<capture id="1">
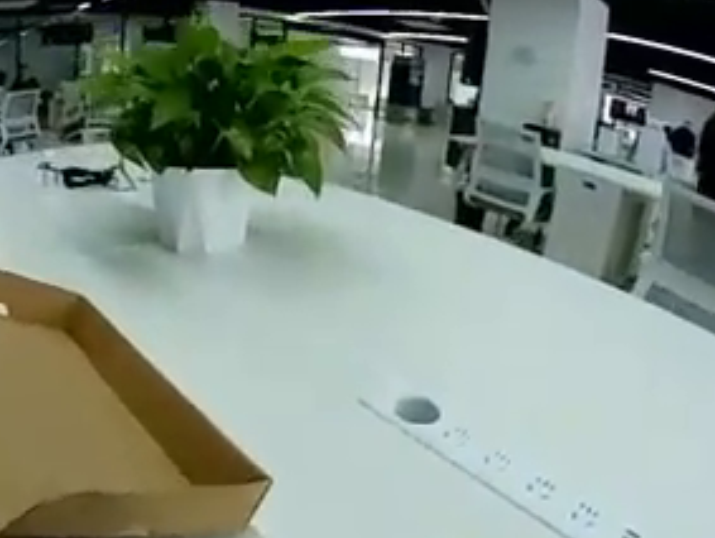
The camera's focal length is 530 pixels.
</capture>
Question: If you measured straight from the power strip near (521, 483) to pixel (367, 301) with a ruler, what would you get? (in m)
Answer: 0.33 m

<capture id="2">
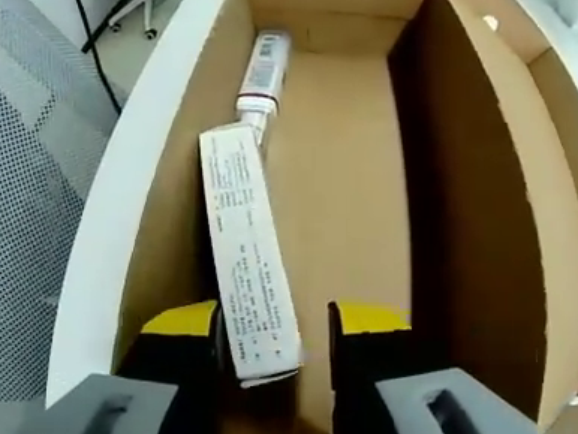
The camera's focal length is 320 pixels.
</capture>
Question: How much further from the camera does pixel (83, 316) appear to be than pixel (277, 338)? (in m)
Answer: 0.07 m

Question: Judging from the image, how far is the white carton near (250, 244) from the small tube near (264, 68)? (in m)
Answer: 0.15 m

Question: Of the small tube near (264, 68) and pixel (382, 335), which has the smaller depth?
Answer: Pixel (382, 335)

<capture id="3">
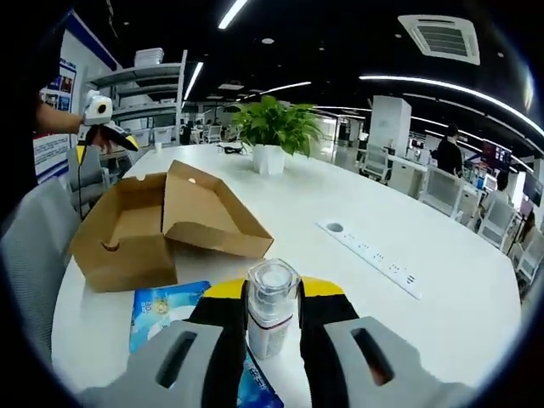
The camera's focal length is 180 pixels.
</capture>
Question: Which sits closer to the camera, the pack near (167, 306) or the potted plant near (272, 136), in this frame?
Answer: The pack

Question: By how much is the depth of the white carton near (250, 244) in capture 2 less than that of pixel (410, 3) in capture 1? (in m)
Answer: 5.81 m

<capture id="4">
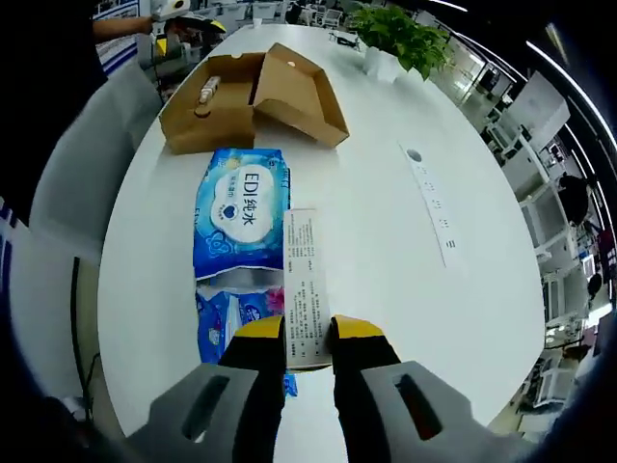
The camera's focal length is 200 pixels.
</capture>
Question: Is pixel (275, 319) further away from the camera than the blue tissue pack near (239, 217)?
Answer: No

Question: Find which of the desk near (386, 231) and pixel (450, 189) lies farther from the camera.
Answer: Pixel (450, 189)

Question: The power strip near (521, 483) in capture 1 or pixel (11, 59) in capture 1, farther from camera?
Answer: Pixel (11, 59) in capture 1

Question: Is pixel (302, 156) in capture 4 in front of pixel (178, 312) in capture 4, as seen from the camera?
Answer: No

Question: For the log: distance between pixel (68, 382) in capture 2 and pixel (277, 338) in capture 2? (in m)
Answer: 0.17 m

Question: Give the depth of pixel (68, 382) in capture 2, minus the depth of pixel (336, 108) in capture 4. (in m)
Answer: -0.18 m

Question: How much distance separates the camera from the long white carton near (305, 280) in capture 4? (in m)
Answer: 0.13 m

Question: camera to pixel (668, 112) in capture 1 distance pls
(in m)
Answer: 5.59 m

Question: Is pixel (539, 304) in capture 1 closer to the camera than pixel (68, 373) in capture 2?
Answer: No

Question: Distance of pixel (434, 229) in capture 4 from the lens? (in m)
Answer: 0.31 m

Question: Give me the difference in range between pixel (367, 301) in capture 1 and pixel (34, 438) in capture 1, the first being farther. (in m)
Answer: 0.40 m

